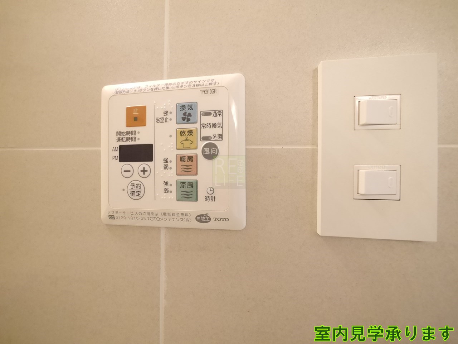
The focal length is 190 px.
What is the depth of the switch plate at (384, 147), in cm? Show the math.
Opposite edges: (380, 56), (380, 239)
Physical span ≈ 12.3 cm
Span in the image = 239 - 56 = 183 px
Distance from the camera = focal length · physical span / span in the image = 190 · 12.3 / 183 = 12.8 cm
